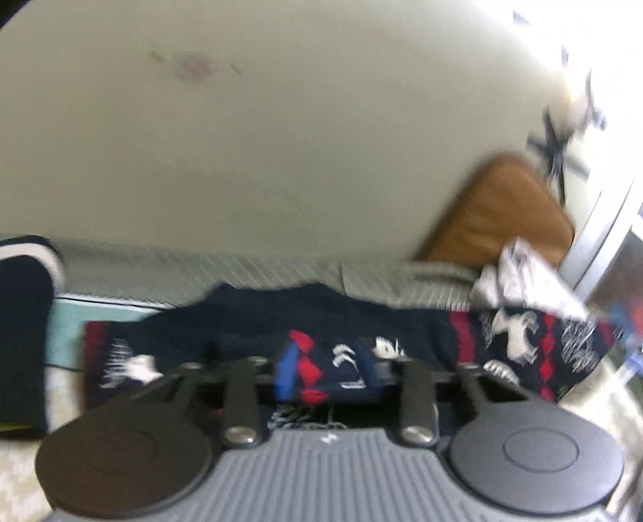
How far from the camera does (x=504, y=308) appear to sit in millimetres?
293

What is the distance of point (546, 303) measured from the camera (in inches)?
12.28

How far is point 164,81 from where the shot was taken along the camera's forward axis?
19.4cm

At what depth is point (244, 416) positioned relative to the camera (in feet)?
0.22

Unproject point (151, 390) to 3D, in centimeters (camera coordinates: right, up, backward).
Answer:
(-5.3, -3.5, -7.3)

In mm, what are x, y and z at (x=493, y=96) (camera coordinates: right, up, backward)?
(190, 204, -267)

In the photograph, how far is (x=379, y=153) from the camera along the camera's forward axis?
289 millimetres

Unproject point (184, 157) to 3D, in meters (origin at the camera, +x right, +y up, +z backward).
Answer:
(-0.135, 0.108, -0.244)

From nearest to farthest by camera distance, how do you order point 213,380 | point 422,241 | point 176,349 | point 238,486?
1. point 238,486
2. point 213,380
3. point 176,349
4. point 422,241

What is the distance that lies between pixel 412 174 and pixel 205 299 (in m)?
0.25

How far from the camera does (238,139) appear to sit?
0.813ft

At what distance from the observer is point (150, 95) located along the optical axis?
0.20 meters

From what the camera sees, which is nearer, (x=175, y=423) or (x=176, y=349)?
(x=175, y=423)

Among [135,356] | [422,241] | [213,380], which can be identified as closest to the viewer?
[213,380]

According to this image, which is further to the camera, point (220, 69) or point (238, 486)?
point (220, 69)

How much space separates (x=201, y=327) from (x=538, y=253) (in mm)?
484

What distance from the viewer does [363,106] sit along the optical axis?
0.835 ft

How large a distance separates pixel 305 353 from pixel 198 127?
8.52 inches

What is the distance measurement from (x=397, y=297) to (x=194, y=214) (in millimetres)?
239

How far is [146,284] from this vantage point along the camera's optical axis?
251 millimetres

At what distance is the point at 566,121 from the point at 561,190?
12.0 centimetres

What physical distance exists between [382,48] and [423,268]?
259 millimetres

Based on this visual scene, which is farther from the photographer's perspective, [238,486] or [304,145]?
[304,145]
